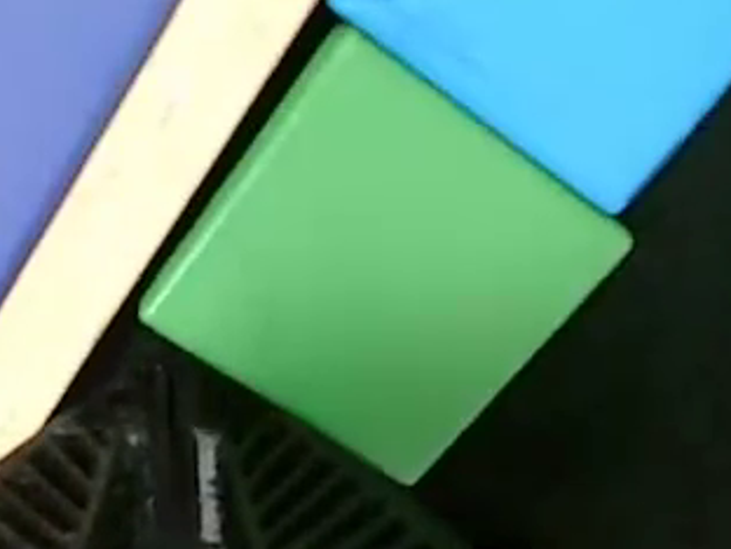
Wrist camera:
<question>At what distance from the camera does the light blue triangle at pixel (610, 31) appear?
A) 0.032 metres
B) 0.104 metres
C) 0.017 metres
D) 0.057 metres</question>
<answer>B</answer>
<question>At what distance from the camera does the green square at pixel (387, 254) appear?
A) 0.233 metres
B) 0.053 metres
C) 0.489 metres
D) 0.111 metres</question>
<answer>D</answer>
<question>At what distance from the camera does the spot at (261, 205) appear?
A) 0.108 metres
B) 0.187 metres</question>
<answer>A</answer>
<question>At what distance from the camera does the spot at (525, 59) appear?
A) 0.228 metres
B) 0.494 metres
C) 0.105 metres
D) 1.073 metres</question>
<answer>C</answer>
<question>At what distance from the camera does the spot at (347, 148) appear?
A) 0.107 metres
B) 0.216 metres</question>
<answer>A</answer>
